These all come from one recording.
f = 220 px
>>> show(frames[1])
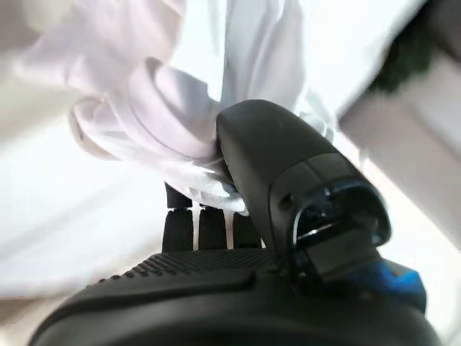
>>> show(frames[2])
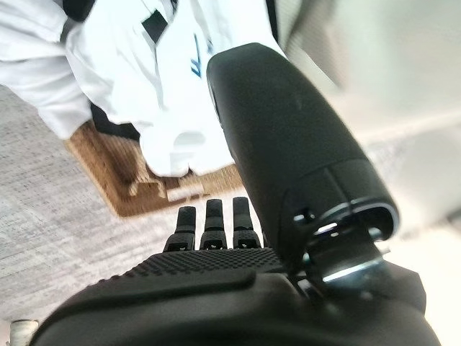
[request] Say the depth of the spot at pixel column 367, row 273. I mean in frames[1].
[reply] The image puts the spot at pixel column 367, row 273 at a depth of 46 millimetres.
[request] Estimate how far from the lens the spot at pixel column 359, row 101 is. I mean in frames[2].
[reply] The distance from the camera to the spot at pixel column 359, row 101 is 329 millimetres.
